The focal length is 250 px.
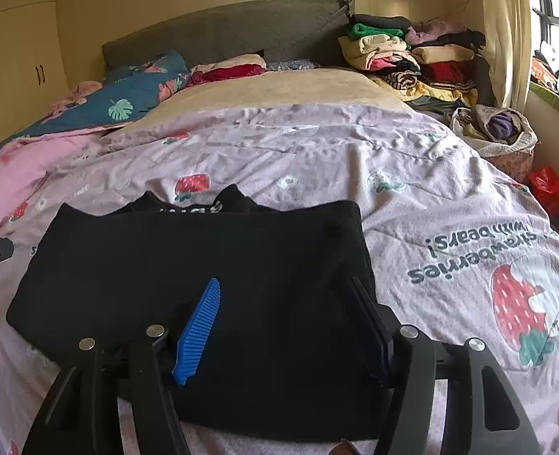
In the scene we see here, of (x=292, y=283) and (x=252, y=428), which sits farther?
(x=292, y=283)

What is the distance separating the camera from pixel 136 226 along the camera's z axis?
26.9 centimetres

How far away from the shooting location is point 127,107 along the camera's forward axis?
0.816 meters

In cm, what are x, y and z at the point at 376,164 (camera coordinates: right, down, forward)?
(15.4, -9.9, 36.7)

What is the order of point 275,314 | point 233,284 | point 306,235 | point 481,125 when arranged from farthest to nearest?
1. point 481,125
2. point 306,235
3. point 233,284
4. point 275,314

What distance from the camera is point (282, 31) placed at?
4.673ft

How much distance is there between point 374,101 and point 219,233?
696 mm

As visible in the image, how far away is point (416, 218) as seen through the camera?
0.254 meters

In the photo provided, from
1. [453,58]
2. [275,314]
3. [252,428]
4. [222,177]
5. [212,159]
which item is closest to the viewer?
[252,428]

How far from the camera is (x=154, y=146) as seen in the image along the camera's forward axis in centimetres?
50.0

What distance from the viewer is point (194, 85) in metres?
1.368

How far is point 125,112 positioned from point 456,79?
1826 mm

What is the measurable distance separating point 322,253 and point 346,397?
0.402 feet

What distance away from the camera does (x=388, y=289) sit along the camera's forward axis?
19.9 cm

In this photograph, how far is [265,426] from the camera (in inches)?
4.70

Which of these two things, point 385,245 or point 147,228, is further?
point 147,228

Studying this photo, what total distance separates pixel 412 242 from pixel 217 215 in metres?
0.215

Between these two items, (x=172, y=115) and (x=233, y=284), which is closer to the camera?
(x=233, y=284)

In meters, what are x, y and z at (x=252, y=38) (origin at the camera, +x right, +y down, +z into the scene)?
(-0.206, -1.399, 1.458)

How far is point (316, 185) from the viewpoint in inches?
12.88

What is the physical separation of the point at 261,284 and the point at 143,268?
12.1cm

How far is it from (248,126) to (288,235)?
0.379 meters

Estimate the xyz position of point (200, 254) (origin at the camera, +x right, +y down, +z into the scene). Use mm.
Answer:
(-78, 27, 236)
